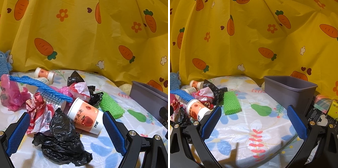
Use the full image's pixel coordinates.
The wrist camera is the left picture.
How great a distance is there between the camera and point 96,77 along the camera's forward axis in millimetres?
578

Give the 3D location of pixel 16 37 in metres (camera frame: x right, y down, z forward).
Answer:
(-0.324, -0.241, 0.379)

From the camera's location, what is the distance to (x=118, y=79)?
72.1 centimetres

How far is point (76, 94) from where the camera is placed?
0.266m

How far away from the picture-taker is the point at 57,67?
595mm

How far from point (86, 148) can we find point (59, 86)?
30.7 cm

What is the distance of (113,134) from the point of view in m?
0.086

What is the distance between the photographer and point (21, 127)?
3.05 inches

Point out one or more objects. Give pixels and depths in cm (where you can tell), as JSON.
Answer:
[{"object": "crumpled black plastic bag", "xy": [64, 139], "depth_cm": 14.1}, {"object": "yellow carrot-print curtain", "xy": [76, 31], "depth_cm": 48.8}, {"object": "blue net", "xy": [41, 87]}, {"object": "pink bag", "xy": [9, 93], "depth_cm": 20.7}, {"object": "apple-print paper cup", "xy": [86, 118], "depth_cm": 20.2}, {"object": "green foam net", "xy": [111, 106]}]

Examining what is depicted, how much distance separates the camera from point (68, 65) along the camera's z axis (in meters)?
0.596

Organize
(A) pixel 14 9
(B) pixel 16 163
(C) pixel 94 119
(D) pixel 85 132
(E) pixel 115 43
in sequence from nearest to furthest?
1. (B) pixel 16 163
2. (C) pixel 94 119
3. (D) pixel 85 132
4. (A) pixel 14 9
5. (E) pixel 115 43

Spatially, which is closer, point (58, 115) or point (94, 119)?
point (58, 115)

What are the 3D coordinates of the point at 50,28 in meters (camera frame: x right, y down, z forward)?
(-0.181, -0.326, 0.497)

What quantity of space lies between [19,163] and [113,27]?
0.792 meters

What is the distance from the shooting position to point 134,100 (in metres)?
0.438

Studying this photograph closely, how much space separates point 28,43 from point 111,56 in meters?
0.521

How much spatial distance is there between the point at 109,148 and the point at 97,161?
0.158ft

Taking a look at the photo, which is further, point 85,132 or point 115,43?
point 115,43
